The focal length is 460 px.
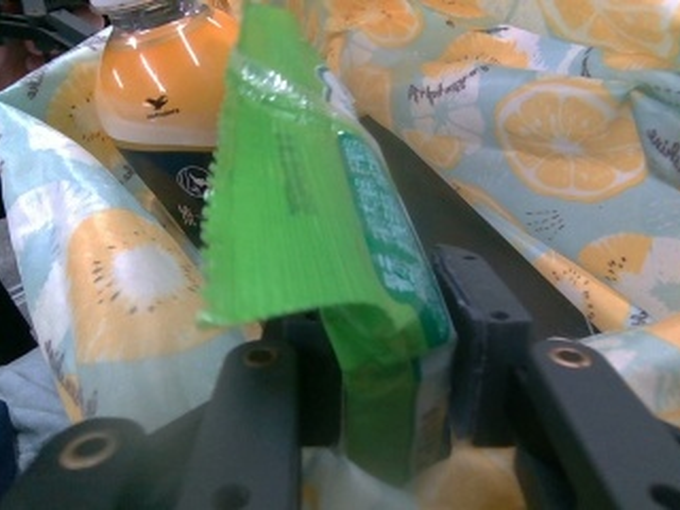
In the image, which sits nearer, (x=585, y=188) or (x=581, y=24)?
(x=581, y=24)

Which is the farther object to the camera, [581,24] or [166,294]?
[581,24]

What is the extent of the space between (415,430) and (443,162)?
0.456ft

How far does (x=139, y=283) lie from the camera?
9.5cm

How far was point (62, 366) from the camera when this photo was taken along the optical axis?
0.092 meters

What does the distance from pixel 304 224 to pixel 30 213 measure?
89mm

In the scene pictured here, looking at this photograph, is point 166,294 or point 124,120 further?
point 124,120

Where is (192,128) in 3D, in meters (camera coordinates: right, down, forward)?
(-0.043, -0.037, 0.136)

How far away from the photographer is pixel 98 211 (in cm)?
11.5

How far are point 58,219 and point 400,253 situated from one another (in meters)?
0.086

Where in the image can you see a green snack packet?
[302,202]

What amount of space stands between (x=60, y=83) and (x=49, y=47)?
0.142 metres

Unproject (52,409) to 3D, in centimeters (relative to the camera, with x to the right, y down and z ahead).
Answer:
(-21.4, 11.5, 34.3)

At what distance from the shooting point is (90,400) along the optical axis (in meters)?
0.085

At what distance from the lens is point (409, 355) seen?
0.247 feet

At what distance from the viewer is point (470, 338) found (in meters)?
0.075

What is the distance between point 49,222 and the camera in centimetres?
11.1

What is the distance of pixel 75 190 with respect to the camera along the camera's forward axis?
0.122 meters
